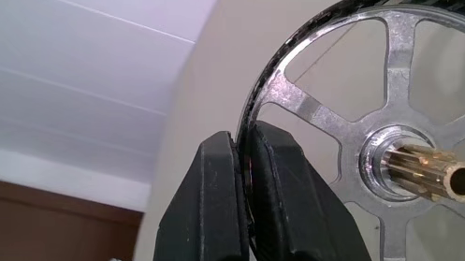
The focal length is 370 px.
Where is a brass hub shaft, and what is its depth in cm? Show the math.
Pixel: (399, 164)
Edge pixels: (425, 197), (439, 150)
Span in the image = sqrt((439 - 425)**2 + (197 - 150)**2) = 49 px
Real span ~ 1.1 cm
Depth = focal length * real span / span in the image = 370 * 1.1 / 49 = 8.3 cm
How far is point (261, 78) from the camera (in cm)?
8.8
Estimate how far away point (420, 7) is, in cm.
9.1
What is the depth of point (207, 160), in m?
0.075
